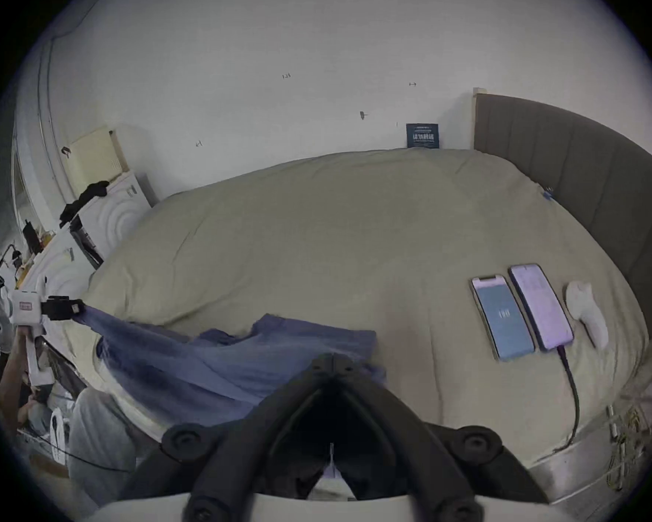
Prompt: From the camera, how far is the point at <164, 172>? I need it in meters. Round it. Just the number.
Response: 1.16

Prompt: What distance separates the point at <274, 275> from the point at <164, 172>? I need it in meters. Round it. Just the number.
Response: 1.49

Prompt: What's the camera's distance to the point at <274, 275>? I need it in meters. Round it. Just the number.
Response: 0.39

Prompt: Looking at this photo, is the point at <329, 166> or the point at <340, 276> farther from where the picture was taken?
Response: point at <329, 166>

